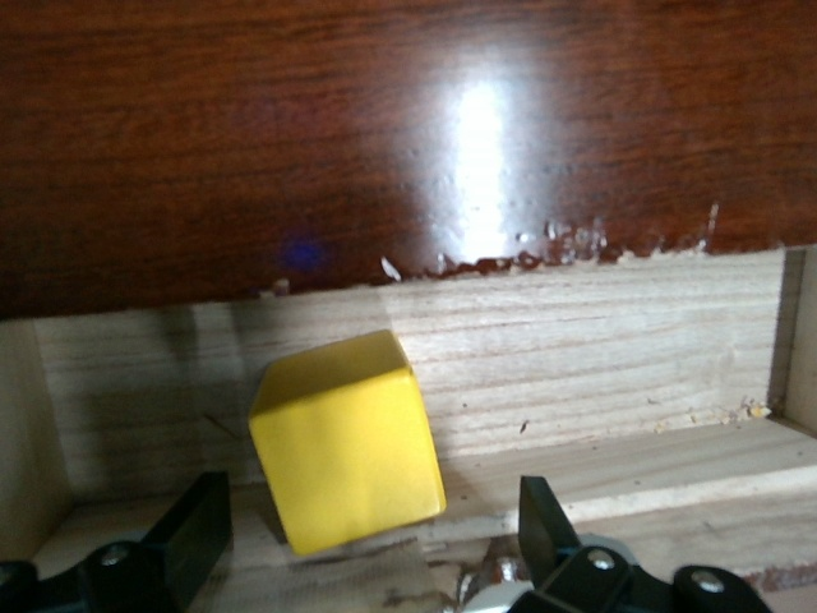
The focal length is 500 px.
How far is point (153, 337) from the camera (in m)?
0.173
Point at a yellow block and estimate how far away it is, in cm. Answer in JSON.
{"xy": [344, 441], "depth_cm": 13.9}
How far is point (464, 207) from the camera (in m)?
0.096
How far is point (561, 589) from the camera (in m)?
0.095
